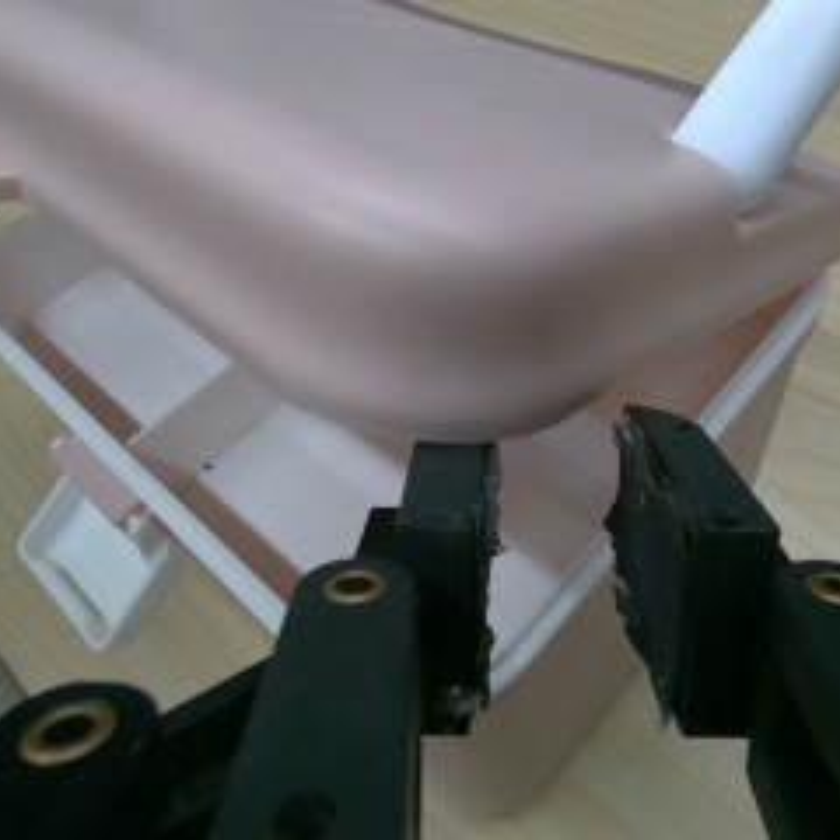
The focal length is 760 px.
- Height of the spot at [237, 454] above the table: 10.6 cm.
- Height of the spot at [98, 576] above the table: 10.7 cm.
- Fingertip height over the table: 17.1 cm.
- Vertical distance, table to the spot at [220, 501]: 10.5 cm.
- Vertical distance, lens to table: 26.6 cm.
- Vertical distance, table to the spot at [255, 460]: 10.6 cm.
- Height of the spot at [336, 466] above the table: 10.5 cm.
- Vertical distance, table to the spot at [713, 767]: 0.0 cm.
